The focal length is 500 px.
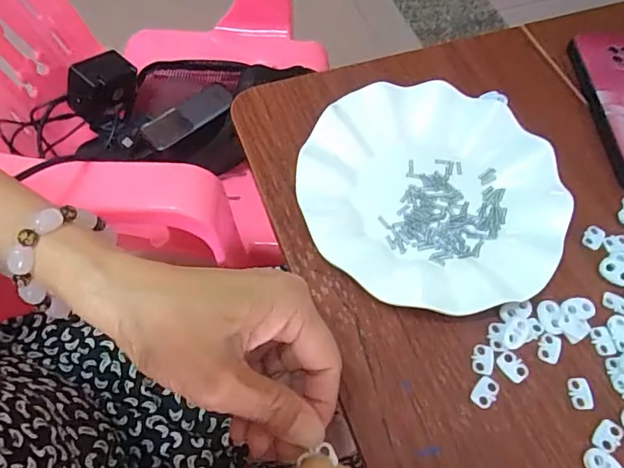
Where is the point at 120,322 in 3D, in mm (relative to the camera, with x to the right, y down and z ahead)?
(-83, 38, 214)

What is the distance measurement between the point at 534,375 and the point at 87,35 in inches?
27.11

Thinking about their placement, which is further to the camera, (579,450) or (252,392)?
(579,450)

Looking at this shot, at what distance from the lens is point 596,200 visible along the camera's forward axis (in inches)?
14.89

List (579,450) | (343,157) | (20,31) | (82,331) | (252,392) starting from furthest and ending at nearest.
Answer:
(20,31)
(82,331)
(343,157)
(579,450)
(252,392)

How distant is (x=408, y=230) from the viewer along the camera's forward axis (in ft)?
1.155

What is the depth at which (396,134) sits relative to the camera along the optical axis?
38.9cm

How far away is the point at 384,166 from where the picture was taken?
14.87 inches

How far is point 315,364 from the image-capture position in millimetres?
239

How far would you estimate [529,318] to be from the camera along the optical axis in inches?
12.78

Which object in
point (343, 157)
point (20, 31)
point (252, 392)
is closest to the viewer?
point (252, 392)

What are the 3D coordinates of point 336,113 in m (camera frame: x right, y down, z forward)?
(0.019, -0.093, 0.382)

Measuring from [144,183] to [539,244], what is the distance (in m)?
0.320

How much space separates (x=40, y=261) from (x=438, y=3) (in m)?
1.398

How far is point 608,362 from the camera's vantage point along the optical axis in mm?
317

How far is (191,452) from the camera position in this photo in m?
0.369

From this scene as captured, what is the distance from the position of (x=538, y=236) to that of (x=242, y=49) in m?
0.581

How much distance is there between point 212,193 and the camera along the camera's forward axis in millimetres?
435

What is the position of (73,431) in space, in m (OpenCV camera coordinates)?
(-0.160, 0.133, 0.334)

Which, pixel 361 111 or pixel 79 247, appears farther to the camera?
pixel 361 111

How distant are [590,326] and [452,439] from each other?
12.2 cm

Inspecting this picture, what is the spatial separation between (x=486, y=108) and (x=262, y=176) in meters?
0.189

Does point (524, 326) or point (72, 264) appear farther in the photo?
point (524, 326)
